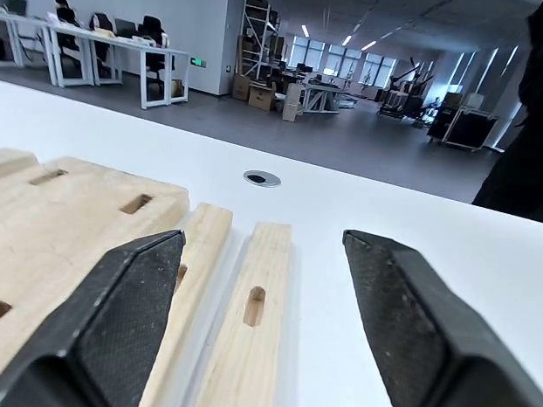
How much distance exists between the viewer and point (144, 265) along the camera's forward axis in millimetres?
71

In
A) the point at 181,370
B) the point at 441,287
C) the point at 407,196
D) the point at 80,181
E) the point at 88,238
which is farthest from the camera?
the point at 407,196

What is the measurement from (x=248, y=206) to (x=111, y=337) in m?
0.266

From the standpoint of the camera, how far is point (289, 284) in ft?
0.714

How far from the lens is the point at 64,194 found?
8.59 inches

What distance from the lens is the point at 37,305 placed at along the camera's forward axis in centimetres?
12.7

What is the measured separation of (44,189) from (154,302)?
0.212m

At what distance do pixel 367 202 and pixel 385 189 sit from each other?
88 millimetres

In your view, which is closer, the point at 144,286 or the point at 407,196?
the point at 144,286

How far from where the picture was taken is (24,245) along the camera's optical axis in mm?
160

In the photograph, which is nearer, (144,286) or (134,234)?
(144,286)

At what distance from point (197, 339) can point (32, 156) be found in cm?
27.1

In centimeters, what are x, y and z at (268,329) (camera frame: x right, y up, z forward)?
(-0.2, -7.2, 14.6)

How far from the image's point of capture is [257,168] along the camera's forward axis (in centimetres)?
43.8

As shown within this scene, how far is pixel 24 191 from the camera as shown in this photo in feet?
0.684

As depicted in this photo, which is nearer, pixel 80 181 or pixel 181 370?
pixel 181 370

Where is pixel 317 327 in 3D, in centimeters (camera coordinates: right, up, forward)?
(3.3, -8.9, 18.5)

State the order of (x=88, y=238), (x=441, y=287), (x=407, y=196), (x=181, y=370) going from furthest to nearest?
(x=407, y=196) → (x=88, y=238) → (x=181, y=370) → (x=441, y=287)

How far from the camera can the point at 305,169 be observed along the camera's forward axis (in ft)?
1.572

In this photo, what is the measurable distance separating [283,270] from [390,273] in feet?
0.437

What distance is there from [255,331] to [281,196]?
0.764 feet

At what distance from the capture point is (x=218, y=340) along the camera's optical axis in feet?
0.451

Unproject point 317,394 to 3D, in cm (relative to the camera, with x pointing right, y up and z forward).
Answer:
(2.6, -10.8, 14.4)
